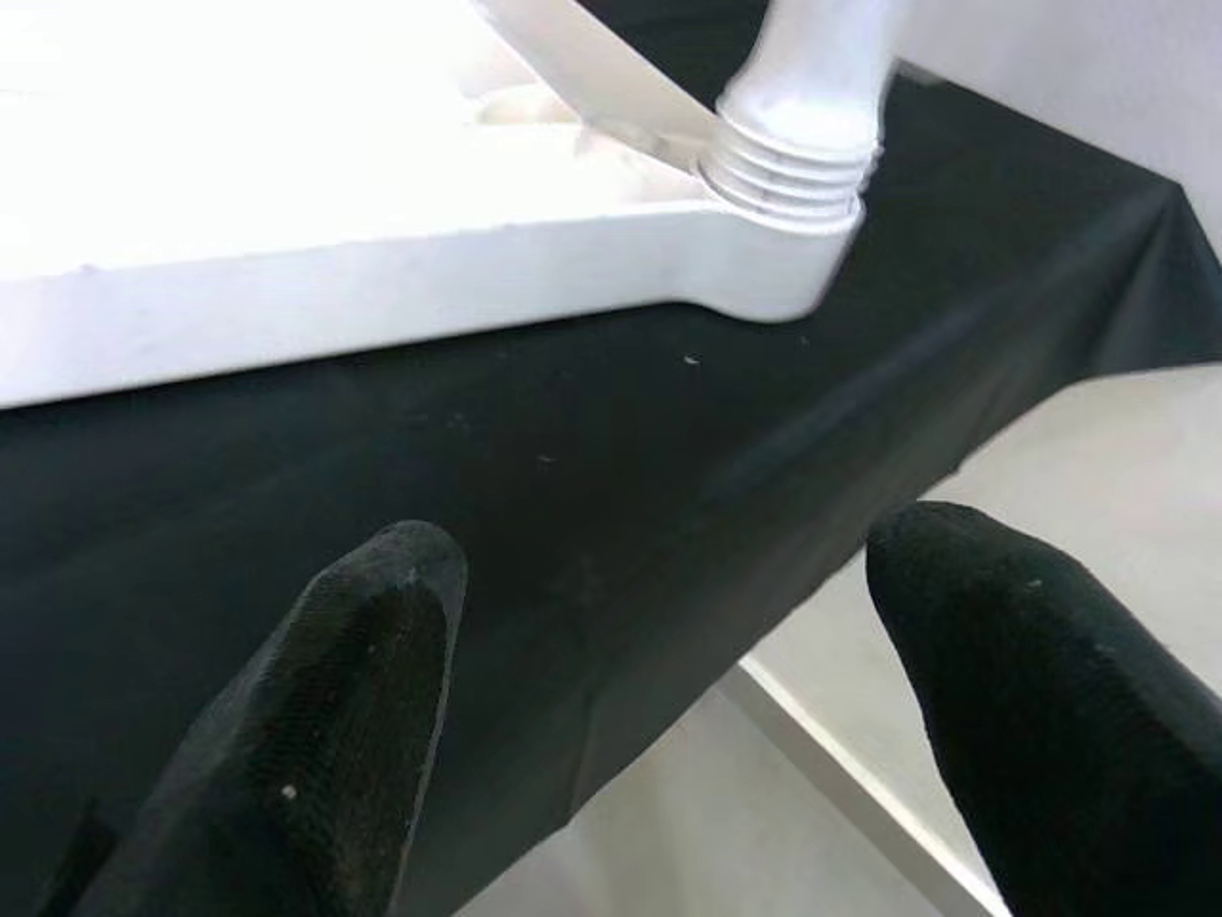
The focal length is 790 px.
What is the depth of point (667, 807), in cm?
83.6
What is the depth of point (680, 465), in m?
0.26
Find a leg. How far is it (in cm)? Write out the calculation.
Position in the image: (802, 146)
Edge pixels: (731, 84), (881, 120)
Apparent size = √((881 - 731)² + (120 - 84)²) = 154 px
Actual size ≈ 5.2 cm
Distance from the camera = focal length · actual size / apparent size = 790 · 5.2 / 154 = 26.7 cm
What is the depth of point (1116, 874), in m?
0.06
